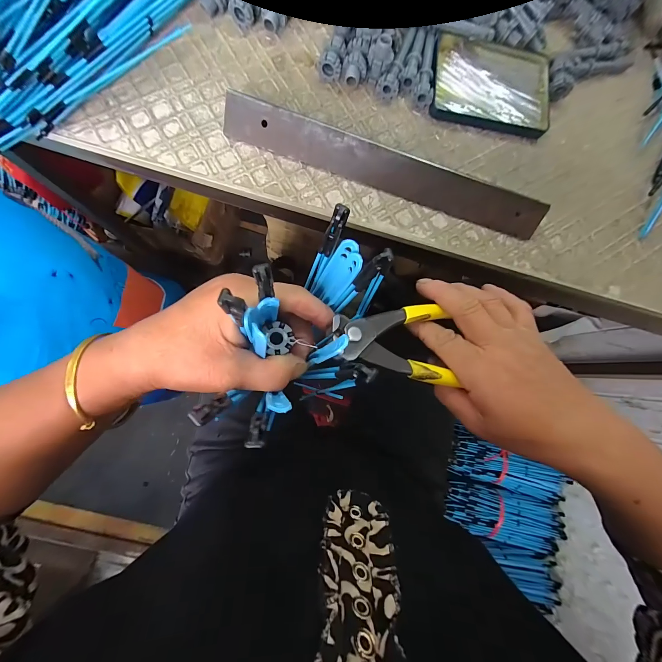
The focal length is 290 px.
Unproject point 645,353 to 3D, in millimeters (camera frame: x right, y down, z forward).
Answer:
(655, 48, 613)

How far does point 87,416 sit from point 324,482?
309 mm

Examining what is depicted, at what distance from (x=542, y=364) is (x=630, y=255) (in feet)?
0.76

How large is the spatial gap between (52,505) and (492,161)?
1.39 meters

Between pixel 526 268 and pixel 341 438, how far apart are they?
1.030 feet

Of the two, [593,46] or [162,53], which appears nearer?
[162,53]

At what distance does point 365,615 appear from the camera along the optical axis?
15.4 cm

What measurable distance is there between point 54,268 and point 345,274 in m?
0.39

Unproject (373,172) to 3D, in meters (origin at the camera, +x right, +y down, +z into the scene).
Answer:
(0.041, -0.153, 0.285)

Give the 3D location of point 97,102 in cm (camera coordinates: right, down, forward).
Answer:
(-21.5, -21.1, 27.2)

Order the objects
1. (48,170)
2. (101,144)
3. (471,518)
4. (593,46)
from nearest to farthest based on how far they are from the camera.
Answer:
(101,144), (593,46), (48,170), (471,518)

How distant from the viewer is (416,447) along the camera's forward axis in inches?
15.44

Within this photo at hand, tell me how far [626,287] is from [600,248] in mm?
49

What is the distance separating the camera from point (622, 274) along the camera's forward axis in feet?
1.02

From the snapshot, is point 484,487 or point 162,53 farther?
point 484,487

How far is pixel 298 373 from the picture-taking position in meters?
0.19

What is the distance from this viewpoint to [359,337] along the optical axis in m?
0.18

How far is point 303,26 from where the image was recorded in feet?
1.00

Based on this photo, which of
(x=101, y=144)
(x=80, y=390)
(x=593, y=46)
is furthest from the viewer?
(x=593, y=46)

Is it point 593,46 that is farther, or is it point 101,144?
point 593,46

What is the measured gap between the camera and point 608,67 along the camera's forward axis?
332mm

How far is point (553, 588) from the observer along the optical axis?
643mm

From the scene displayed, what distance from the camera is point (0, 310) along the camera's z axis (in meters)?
0.29
